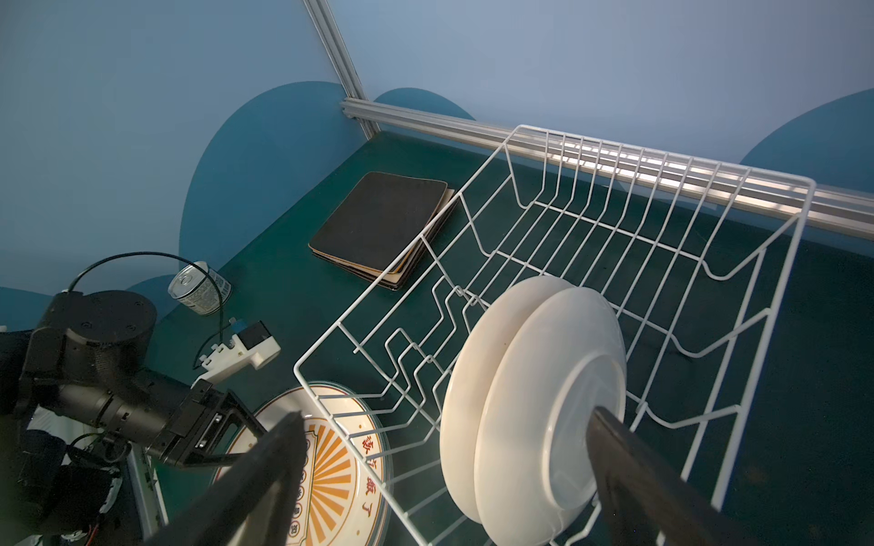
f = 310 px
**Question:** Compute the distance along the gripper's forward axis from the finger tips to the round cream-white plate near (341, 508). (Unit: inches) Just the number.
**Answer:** 4.4

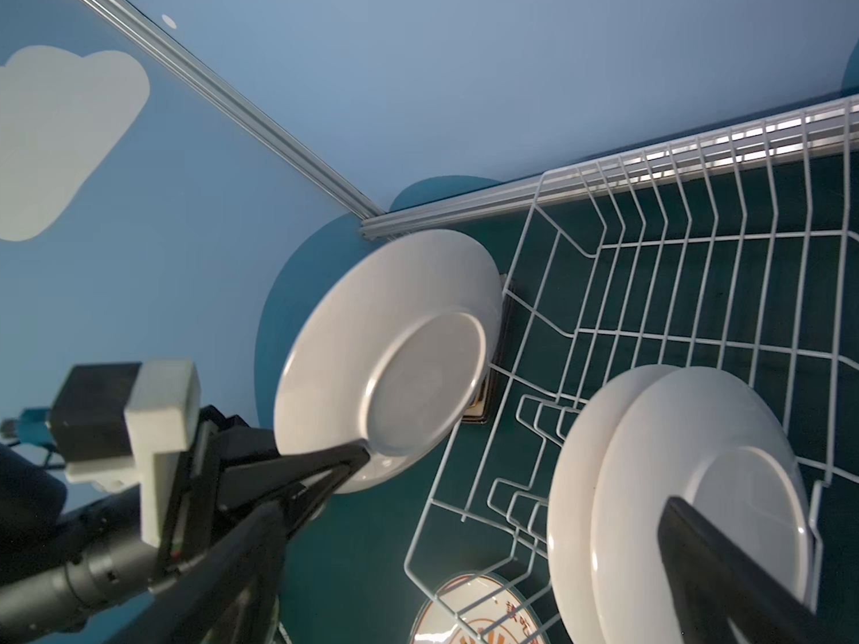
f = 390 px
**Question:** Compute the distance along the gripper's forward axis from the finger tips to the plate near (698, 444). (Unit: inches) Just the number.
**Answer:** 4.2

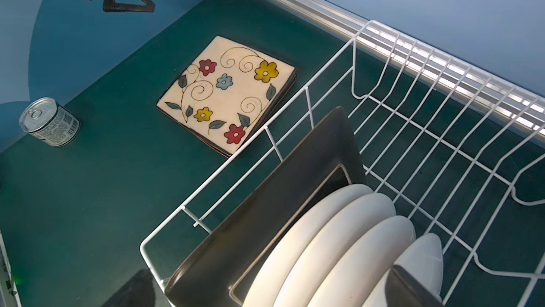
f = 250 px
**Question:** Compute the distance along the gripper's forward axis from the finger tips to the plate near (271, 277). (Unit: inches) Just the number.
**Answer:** 2.7

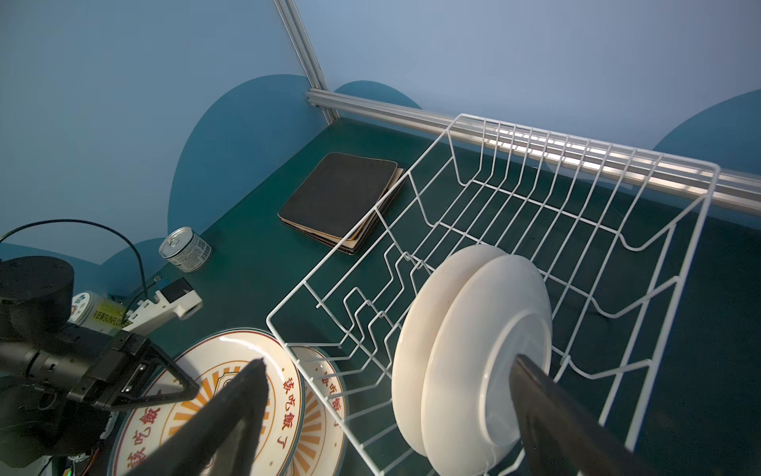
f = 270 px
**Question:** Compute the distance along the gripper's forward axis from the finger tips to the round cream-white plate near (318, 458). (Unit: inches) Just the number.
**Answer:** 3.9

